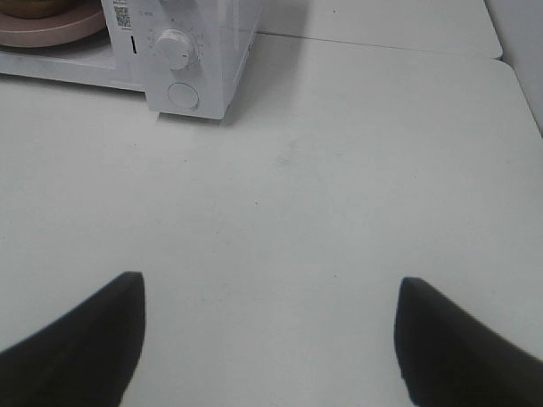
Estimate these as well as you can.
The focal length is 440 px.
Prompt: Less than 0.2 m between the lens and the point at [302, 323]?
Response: No

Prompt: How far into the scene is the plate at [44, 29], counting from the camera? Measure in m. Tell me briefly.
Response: Maybe 0.524 m.

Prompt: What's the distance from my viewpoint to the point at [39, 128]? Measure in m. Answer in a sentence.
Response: That's 0.524 m.

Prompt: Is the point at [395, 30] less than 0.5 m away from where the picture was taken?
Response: No

